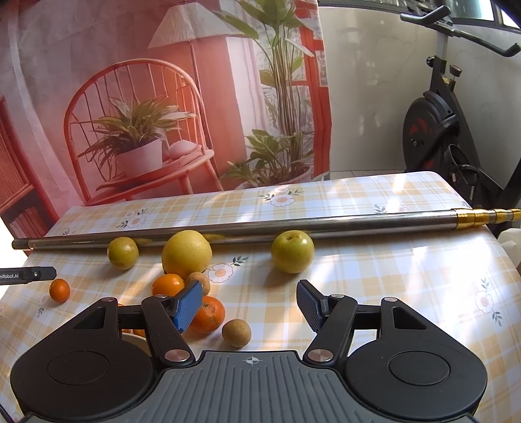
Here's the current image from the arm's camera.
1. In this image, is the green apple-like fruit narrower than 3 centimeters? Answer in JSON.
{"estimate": false}
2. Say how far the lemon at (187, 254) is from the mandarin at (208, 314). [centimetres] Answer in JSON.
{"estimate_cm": 7.6}
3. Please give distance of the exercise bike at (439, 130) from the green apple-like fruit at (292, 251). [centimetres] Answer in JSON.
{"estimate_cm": 92.3}
